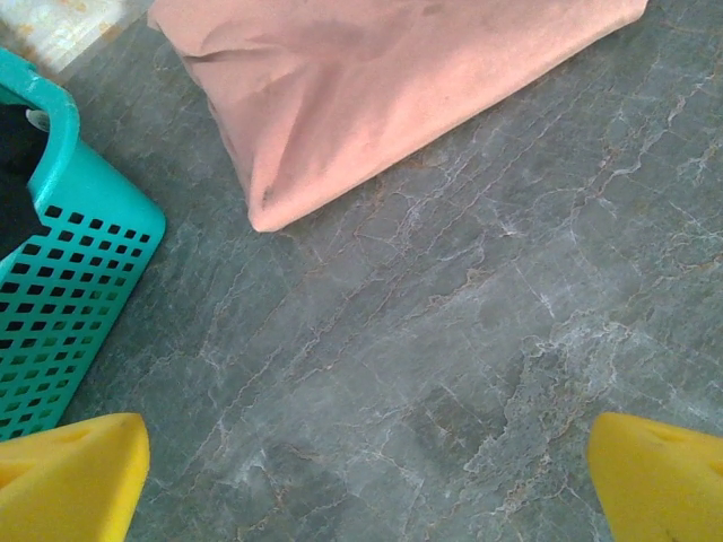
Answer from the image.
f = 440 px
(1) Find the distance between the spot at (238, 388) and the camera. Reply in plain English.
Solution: Measured from the camera, the spot at (238, 388) is 255 mm away.
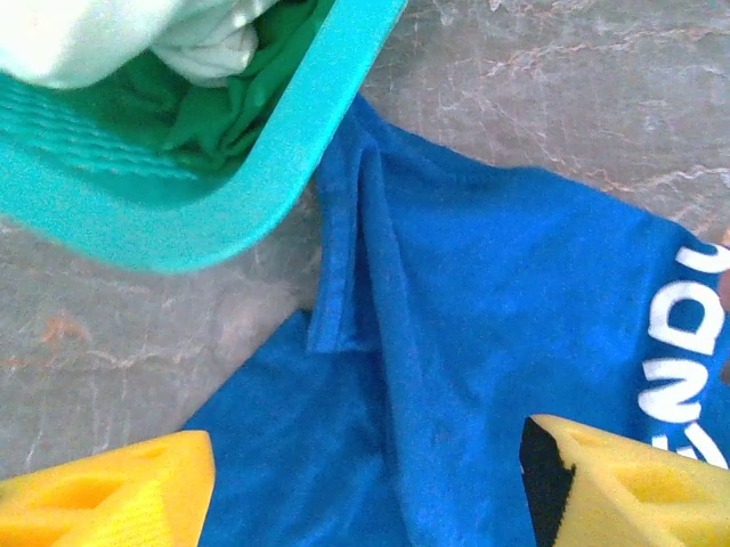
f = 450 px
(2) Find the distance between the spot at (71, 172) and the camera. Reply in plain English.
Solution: Measured from the camera, the spot at (71, 172) is 98 mm away.
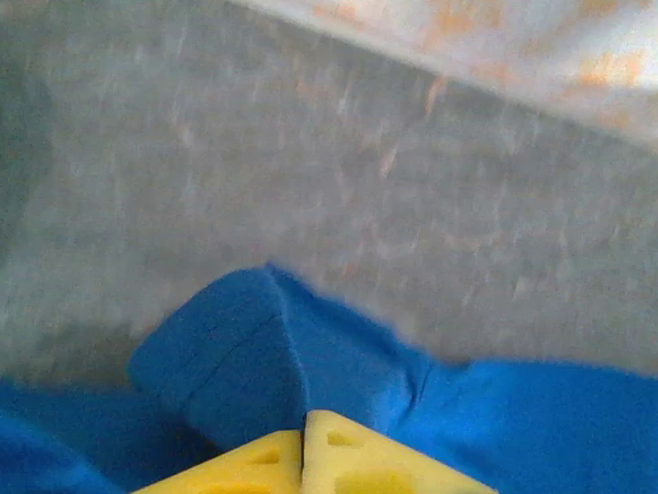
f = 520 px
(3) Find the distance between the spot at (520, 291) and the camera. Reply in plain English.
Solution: Measured from the camera, the spot at (520, 291) is 393 mm away.
